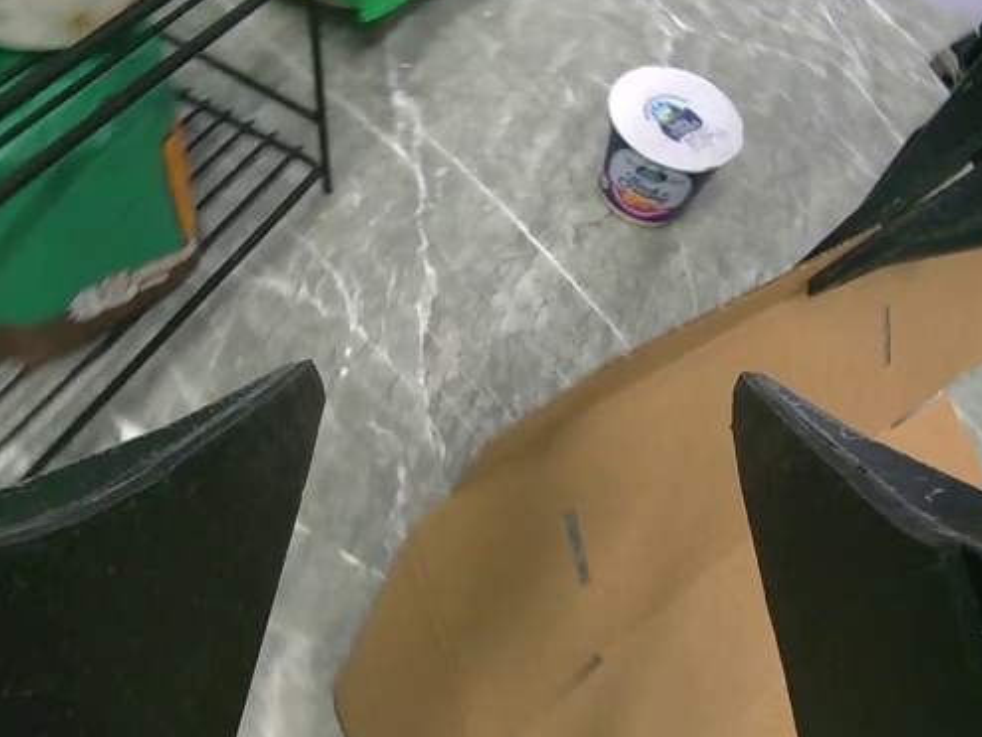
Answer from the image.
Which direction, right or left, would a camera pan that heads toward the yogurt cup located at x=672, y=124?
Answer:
right
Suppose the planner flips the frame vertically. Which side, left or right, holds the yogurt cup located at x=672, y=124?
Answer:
right
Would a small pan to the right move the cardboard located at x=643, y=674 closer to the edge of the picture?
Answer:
no
